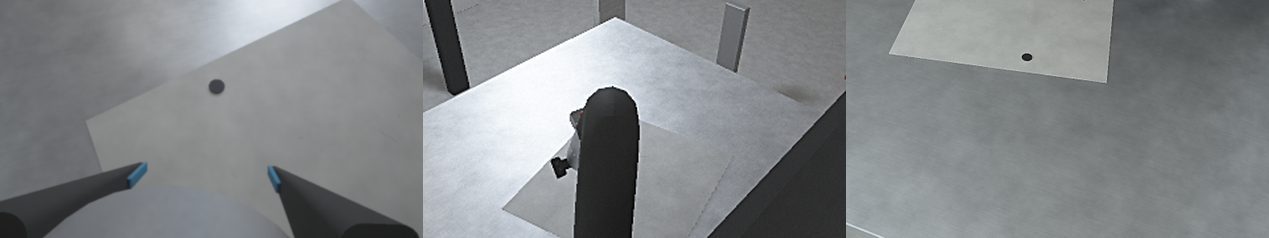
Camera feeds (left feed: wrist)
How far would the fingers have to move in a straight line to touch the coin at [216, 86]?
Around 5.4 inches to the coin at [216, 86].
